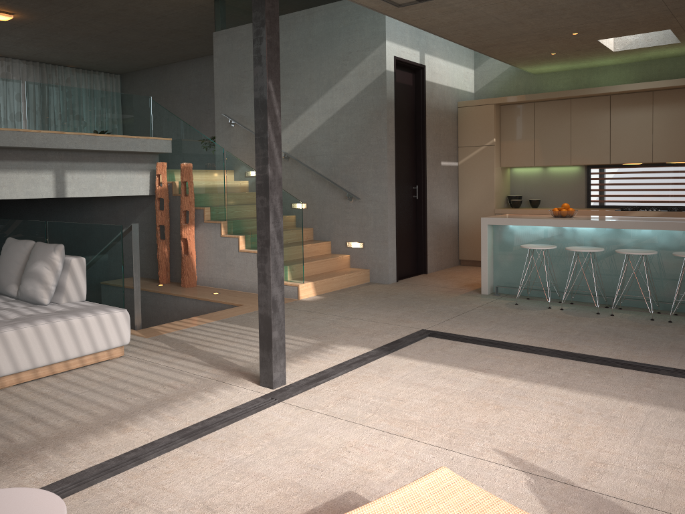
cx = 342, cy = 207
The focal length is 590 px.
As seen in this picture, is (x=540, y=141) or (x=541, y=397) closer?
(x=541, y=397)

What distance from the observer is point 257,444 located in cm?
306

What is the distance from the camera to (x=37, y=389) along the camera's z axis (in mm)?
3894

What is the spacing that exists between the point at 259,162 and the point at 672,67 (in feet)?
22.0

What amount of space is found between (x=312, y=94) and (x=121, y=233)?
3.88 m

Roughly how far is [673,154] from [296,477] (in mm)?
6984

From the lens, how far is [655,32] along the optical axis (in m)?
7.25

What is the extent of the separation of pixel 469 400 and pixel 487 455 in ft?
2.40

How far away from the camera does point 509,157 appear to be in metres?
9.00

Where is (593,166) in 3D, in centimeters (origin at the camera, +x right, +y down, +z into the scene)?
(372, -60, 876)

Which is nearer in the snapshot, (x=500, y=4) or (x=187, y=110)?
(x=500, y=4)

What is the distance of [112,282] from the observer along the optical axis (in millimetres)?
5413

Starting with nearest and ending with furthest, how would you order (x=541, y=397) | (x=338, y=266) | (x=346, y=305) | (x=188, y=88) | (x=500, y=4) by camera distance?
1. (x=541, y=397)
2. (x=500, y=4)
3. (x=346, y=305)
4. (x=338, y=266)
5. (x=188, y=88)

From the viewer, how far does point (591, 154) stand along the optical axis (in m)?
8.29

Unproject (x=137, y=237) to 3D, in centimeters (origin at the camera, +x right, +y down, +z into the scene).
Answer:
(-192, 28, 554)

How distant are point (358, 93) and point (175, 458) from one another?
18.9 ft

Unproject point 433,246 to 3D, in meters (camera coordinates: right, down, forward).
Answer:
(1.33, 0.57, 8.65)

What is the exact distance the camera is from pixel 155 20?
34.9 feet

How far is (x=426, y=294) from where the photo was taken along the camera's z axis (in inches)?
273

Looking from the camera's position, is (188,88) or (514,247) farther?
(188,88)

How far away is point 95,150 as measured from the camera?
7.38 m

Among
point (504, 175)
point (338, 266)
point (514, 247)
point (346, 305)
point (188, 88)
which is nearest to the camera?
point (346, 305)

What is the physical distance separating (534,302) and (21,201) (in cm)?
909
